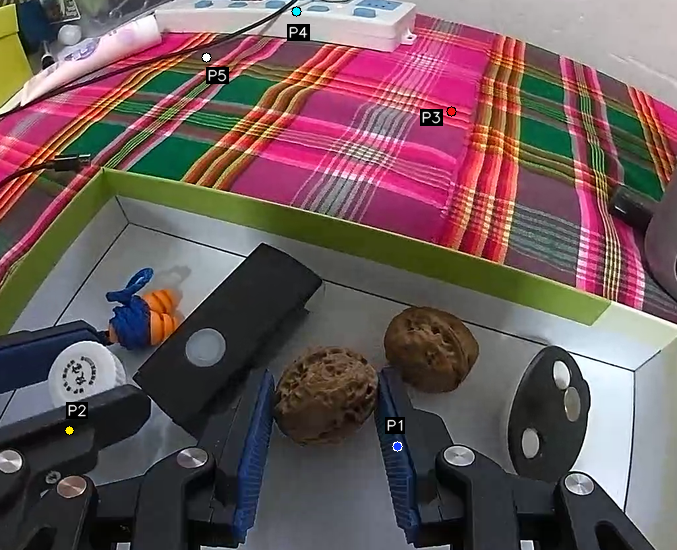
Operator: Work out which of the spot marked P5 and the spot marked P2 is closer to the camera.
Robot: The spot marked P2, by the look of it.
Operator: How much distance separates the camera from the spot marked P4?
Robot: It's 0.29 m away.
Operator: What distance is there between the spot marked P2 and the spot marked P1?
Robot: It comes to 0.08 m.
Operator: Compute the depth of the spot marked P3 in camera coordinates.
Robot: The camera is 0.23 m from the spot marked P3.
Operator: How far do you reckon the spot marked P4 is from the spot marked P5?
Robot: Straight line: 0.08 m.
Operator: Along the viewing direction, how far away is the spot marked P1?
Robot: Roughly 0.09 m.
